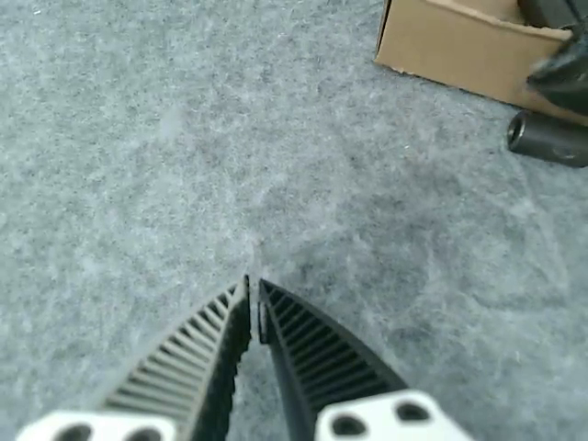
- Which is at less depth: the surface at 429,414 or the surface at 124,100? Return JSON.
- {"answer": "surface at 429,414"}
- How far is the surface at 189,162 from the worktop at pixel 184,138 (centimeters)? Return JSON.
- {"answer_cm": 1.2}
- Find how much deeper the surface at 441,138 is than the surface at 434,392 in this image. Use centimeters. Return JSON.
- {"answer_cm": 3.5}
- What distance separates the surface at 407,195 from the camera (centimeters)? Return JSON.
- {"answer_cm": 16.6}
- How much distance separates the camera from the worktop at pixel 184,138 (centimeters)? Return JSON.
- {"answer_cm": 18.2}
- Say the depth of the surface at 182,271. Use centimeters. Return JSON.
- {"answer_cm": 16.1}
- Is the surface at 189,162 out past 8 cm from the camera? Return JSON.
- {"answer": true}
